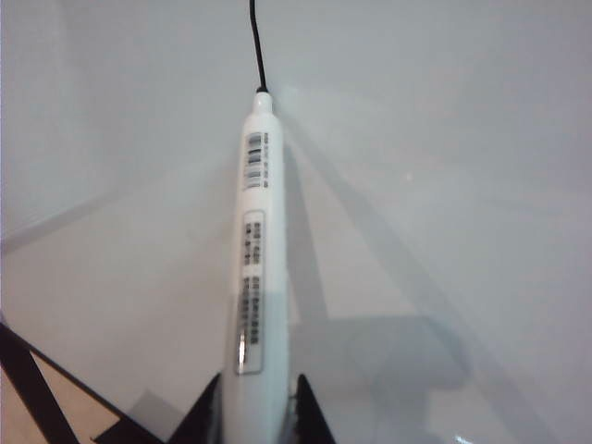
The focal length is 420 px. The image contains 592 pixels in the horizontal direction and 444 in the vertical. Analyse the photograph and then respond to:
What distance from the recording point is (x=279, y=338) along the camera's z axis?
4.11 inches

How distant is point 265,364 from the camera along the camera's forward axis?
0.315 ft

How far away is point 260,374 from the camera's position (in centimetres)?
9.4

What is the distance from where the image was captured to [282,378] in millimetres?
96

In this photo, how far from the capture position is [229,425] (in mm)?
83

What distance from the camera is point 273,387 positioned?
0.303ft

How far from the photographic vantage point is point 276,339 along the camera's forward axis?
0.103m

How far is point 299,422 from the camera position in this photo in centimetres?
8.2
